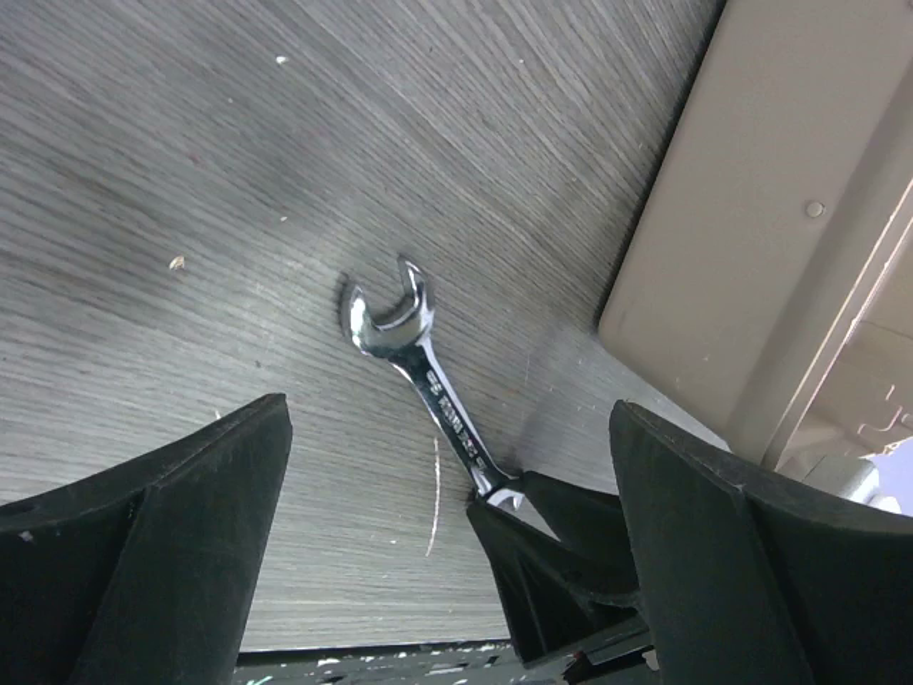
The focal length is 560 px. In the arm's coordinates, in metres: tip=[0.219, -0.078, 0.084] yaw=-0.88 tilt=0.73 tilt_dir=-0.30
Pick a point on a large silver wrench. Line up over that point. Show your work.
Large silver wrench: at (397, 336)
Going straight down, the gripper lands at: (329, 312)
Gap right in the picture: about 0.027 m
Gap up in the picture: about -0.018 m
Picture right, in the arm's axes = (cos(yaw), sin(yaw)) = (cos(-0.88), sin(-0.88)) = (0.637, -0.771)
Picture up, in the arm's axes = (-sin(yaw), cos(yaw)) = (0.771, 0.637)
Move = gap right * picture right + gap up * picture up = 0.027 * (0.637, -0.771) + (-0.018) * (0.771, 0.637) = (0.003, -0.032) m
Target = tip + move = (0.219, -0.078) + (0.003, -0.032) = (0.222, -0.110) m
Distance to move = sqrt(0.003^2 + (-0.032)^2) = 0.032 m
Lined up before the move (within 0.02 m)? 0.032 >= 0.02, so no
